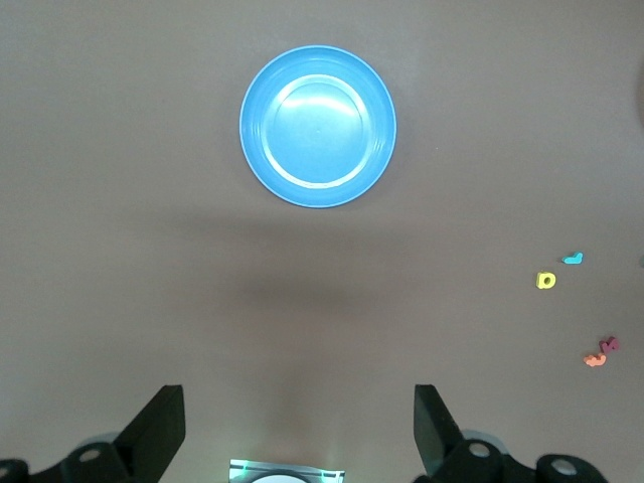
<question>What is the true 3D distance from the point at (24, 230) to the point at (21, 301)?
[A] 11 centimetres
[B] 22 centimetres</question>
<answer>[A]</answer>
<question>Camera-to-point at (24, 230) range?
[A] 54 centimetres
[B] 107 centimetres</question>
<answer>[A]</answer>
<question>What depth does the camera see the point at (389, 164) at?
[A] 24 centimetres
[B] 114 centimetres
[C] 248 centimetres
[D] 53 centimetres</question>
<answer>[D]</answer>
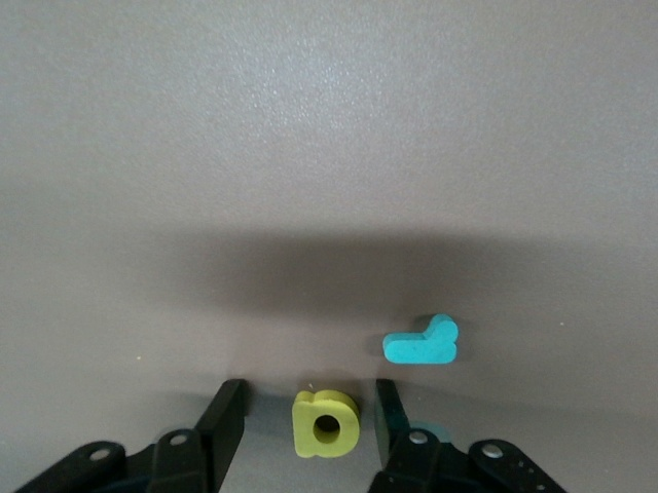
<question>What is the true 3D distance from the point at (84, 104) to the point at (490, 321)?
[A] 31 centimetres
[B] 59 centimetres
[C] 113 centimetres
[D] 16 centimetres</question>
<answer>[D]</answer>
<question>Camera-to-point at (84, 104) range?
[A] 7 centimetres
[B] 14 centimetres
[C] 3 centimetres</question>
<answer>[B]</answer>
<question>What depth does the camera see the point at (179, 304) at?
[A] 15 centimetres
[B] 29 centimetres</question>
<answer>[A]</answer>
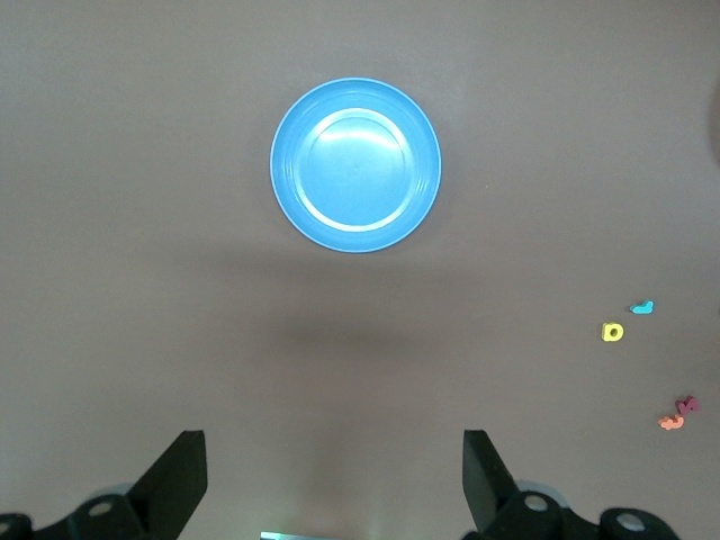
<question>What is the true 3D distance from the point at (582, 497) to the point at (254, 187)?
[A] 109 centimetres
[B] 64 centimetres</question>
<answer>[B]</answer>
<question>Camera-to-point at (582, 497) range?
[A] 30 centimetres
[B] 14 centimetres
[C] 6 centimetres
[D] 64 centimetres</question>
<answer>[D]</answer>
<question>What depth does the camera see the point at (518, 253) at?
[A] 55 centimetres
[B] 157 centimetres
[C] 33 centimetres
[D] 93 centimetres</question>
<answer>[A]</answer>
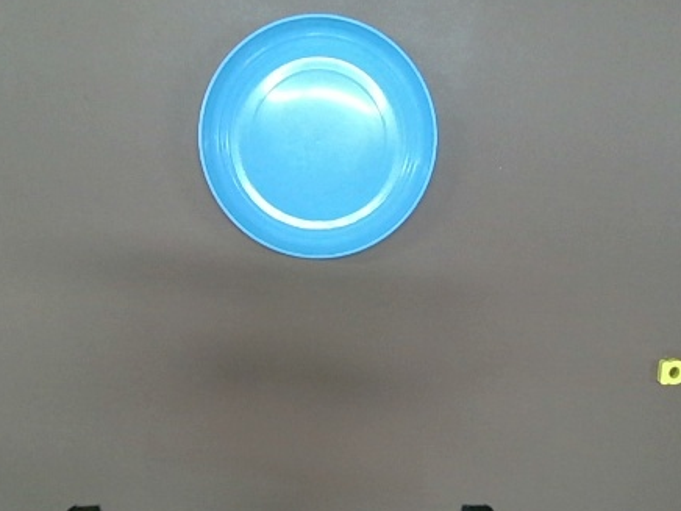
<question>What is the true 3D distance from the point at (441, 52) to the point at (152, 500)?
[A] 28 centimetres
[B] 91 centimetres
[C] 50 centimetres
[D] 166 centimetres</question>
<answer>[C]</answer>
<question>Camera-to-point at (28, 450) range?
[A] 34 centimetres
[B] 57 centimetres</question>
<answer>[B]</answer>
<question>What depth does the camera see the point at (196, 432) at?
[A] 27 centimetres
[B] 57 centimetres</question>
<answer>[B]</answer>
